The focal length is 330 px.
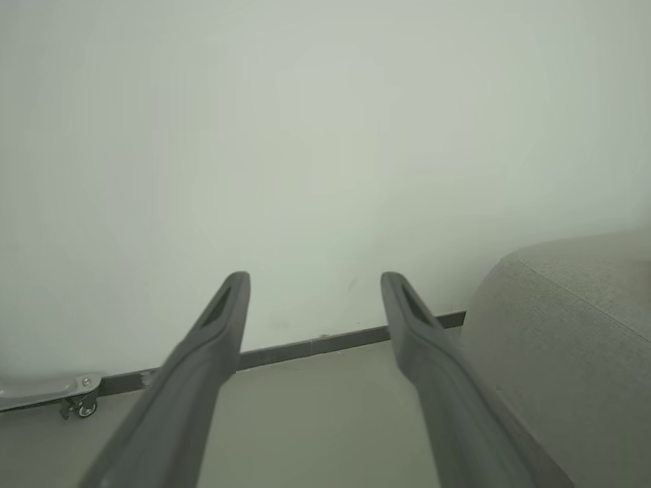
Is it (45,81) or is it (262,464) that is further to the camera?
(262,464)

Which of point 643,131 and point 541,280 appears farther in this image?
point 643,131

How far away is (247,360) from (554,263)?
63.1cm

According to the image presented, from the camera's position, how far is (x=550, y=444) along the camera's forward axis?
1.539 feet

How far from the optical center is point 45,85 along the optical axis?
45.4cm

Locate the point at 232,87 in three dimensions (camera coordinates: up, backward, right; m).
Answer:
(0.252, -0.522, -0.149)

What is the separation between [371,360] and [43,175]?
72.9 cm

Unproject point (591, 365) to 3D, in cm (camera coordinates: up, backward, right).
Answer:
(-15.2, -40.8, 33.2)

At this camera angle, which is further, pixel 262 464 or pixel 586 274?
pixel 262 464

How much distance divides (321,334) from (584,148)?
770 millimetres

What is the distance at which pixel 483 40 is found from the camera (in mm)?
594

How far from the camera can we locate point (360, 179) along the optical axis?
0.653m

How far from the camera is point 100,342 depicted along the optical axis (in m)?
0.650

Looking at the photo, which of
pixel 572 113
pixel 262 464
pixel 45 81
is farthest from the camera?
pixel 572 113

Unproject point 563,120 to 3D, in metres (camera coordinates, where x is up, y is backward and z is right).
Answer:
(0.275, -0.720, 0.529)

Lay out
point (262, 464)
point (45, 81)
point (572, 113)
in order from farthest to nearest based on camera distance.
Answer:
point (572, 113), point (262, 464), point (45, 81)

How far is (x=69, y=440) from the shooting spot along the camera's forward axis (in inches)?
23.78

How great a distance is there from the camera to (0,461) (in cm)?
56.1

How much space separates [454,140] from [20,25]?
2.401ft

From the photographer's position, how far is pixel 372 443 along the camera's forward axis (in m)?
0.606

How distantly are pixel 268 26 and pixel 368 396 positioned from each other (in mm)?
706

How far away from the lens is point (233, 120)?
0.545m

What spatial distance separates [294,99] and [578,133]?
26.20 inches
